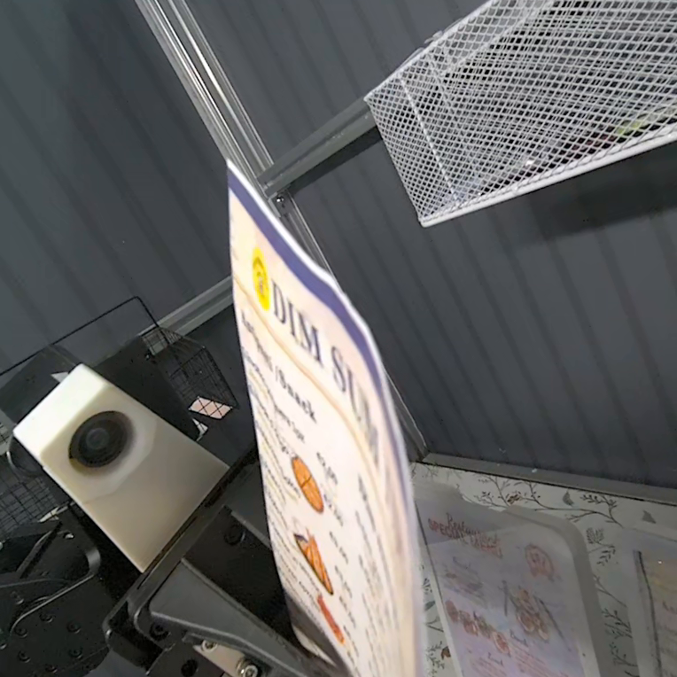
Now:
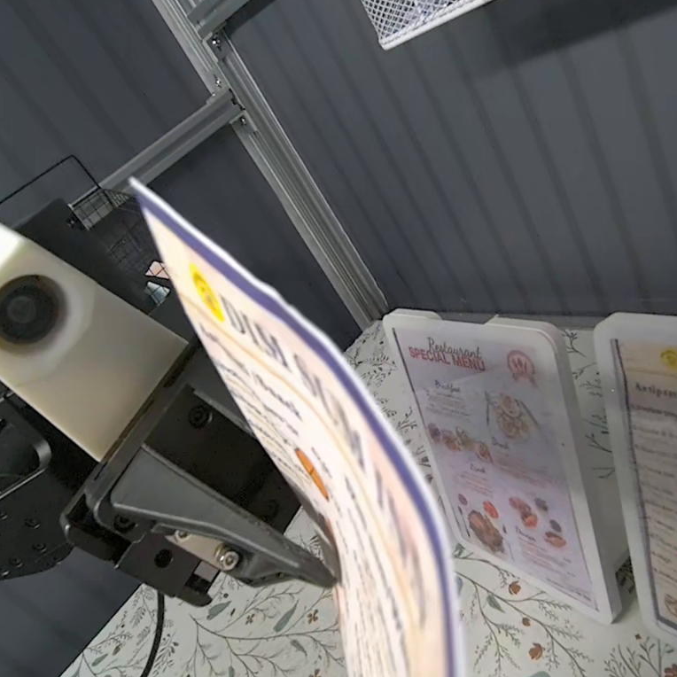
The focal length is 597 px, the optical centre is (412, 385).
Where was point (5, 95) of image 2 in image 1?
[85, 243]
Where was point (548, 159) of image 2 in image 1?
[585, 325]
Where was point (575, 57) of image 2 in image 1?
[611, 236]
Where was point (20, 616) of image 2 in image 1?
out of view
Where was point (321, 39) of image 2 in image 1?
[373, 204]
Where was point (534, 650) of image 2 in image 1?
out of view
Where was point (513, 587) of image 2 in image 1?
out of view
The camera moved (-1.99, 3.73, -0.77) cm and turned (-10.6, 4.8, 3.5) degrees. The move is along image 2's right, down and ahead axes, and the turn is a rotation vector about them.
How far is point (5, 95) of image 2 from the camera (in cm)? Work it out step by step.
In image 1: (85, 243)
Lens distortion: small, but non-square pixels can throw off triangulation
Depth by eye ~ 67.3 cm
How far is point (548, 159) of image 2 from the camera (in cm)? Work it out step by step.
In image 1: (585, 325)
Lens distortion: small, but non-square pixels can throw off triangulation
Depth by eye ~ 62.0 cm
